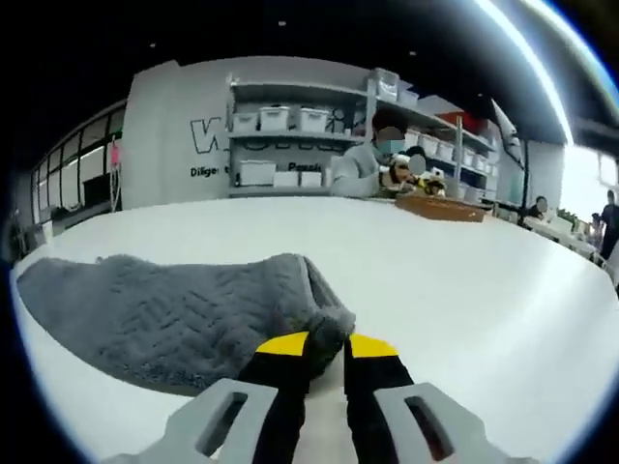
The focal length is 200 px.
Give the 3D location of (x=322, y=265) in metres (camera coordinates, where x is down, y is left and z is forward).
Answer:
(0.033, -0.004, 0.275)

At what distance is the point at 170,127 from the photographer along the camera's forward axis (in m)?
1.782

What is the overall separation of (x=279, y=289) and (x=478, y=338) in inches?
7.46

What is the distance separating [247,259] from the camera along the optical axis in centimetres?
28.1

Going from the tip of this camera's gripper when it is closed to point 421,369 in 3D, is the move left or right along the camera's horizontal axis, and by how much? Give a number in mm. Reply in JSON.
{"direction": "right", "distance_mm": 61}

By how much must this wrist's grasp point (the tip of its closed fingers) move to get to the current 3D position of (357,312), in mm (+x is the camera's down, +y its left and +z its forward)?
(12, -24, 55)

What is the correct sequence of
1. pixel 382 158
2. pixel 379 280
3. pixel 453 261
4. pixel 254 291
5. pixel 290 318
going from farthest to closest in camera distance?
pixel 382 158
pixel 453 261
pixel 379 280
pixel 254 291
pixel 290 318

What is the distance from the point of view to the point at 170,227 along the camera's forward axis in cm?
42.2

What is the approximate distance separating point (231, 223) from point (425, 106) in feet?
12.326

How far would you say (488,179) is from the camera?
2.940 m

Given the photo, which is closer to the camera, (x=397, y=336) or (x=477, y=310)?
(x=397, y=336)

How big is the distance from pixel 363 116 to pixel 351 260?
2788 millimetres

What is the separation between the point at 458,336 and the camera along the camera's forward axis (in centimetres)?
13.9

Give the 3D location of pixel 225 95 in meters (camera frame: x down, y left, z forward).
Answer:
(-1.843, 1.187, 1.894)

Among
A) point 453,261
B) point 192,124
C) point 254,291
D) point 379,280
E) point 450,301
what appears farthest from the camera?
point 192,124

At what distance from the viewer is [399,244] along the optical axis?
374 millimetres

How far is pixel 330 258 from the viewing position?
29.8 cm

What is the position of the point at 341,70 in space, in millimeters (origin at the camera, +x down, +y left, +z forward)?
(-2397, -307, 2112)

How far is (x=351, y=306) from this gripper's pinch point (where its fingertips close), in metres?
0.067

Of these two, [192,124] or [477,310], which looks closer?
[477,310]

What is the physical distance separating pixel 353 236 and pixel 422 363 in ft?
1.000

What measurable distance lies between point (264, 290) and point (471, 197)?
12.495 feet

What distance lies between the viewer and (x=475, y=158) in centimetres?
239.4

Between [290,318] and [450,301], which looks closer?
[290,318]

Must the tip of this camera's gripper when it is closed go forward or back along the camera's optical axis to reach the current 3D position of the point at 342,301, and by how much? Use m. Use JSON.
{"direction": "forward", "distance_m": 0.072}

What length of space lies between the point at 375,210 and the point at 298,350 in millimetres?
679

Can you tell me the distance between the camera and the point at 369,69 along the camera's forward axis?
217.3 cm
